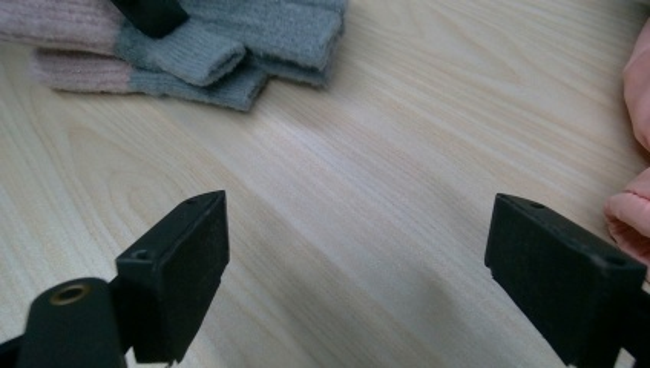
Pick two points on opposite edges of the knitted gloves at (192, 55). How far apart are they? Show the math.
Real span ≈ 14.9 cm
Opposite edges: (36, 55), (331, 55)
Span in the image = 331 − 36 = 295 px
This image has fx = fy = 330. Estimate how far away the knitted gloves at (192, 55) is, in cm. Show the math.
Depth = focal length × real span / span in the image = 330 × 14.9 / 295 = 16.7 cm
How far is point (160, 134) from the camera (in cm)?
15.7
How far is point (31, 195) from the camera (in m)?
0.144
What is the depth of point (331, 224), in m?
0.133
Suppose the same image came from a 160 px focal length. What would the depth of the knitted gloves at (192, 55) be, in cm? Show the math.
Depth = focal length × real span / span in the image = 160 × 14.9 / 295 = 8.1 cm
